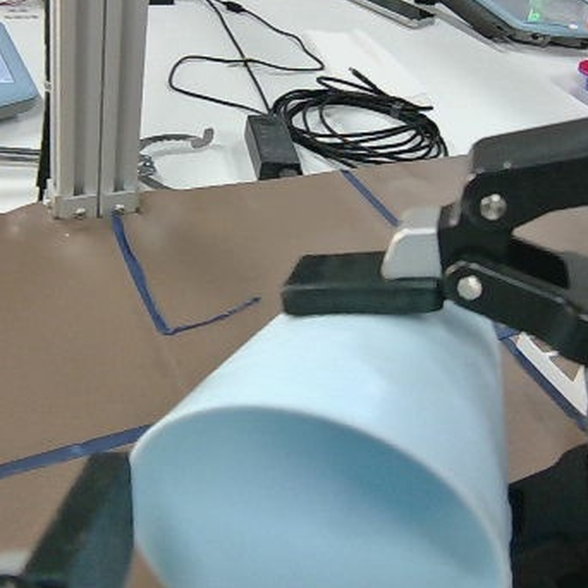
How much lateral travel brings the tool tip in line with the cup at (337, 459)? A rough figure will do. Left: 9 mm
